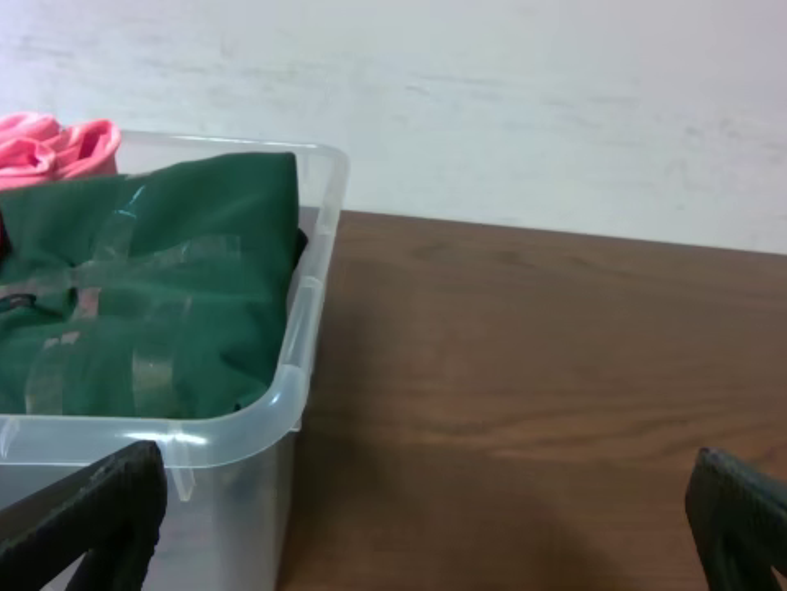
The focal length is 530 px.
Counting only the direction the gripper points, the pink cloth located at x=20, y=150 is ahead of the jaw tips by 8 inches.
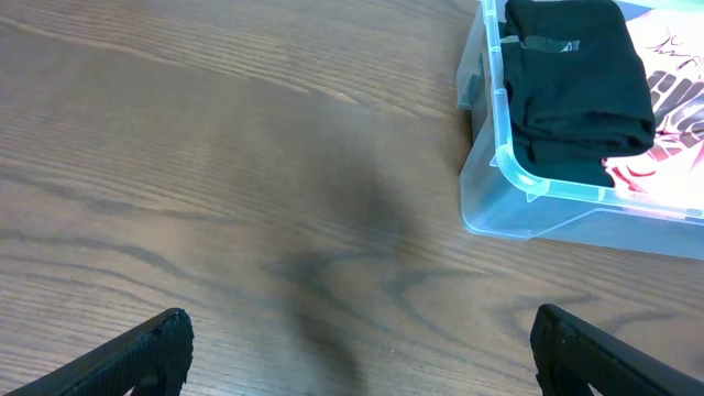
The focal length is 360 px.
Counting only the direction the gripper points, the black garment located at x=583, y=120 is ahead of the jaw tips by 8 inches.
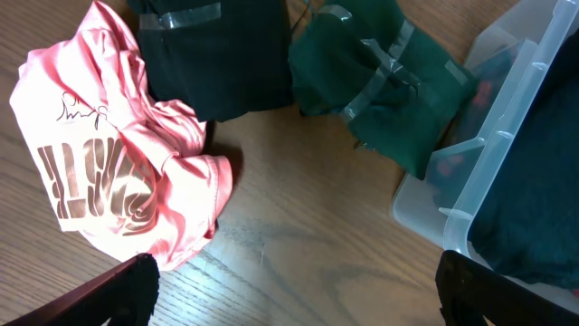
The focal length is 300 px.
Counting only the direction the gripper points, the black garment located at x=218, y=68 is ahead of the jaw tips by 7 inches.
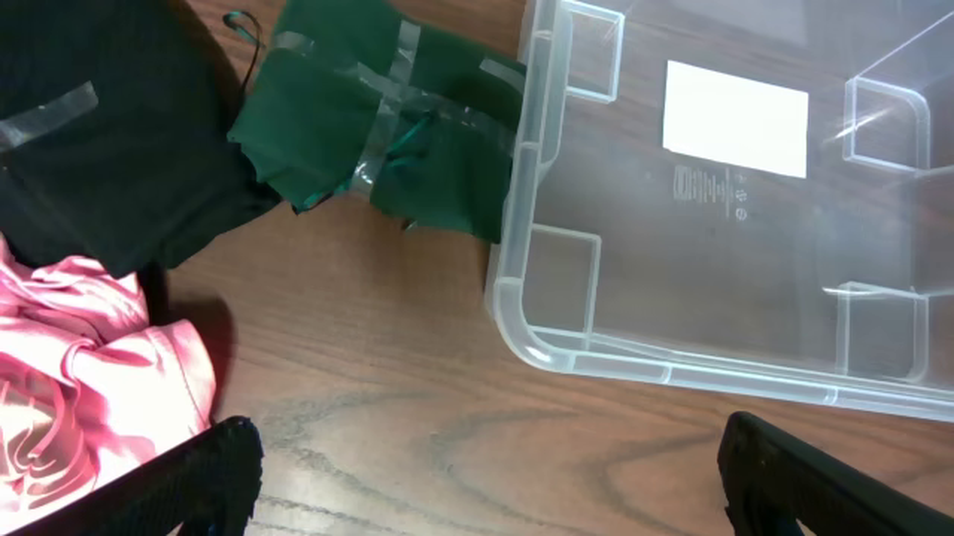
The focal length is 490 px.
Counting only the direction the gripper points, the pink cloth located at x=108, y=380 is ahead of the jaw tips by 4 inches.
